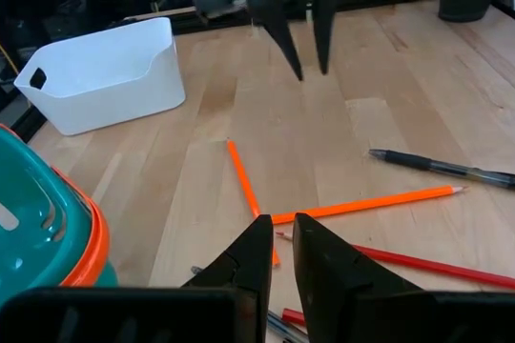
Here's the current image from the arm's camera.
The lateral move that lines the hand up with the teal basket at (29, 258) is 8.6 inches left.
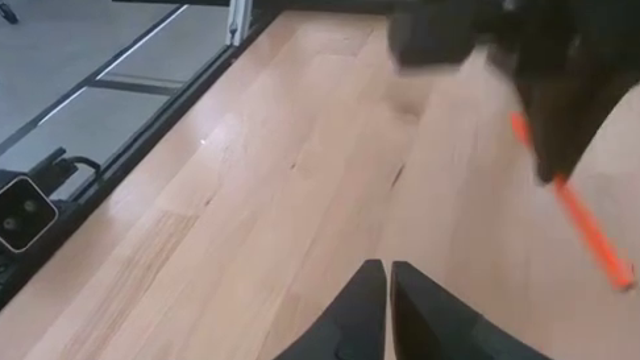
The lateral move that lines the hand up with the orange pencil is 6.4 inches right.
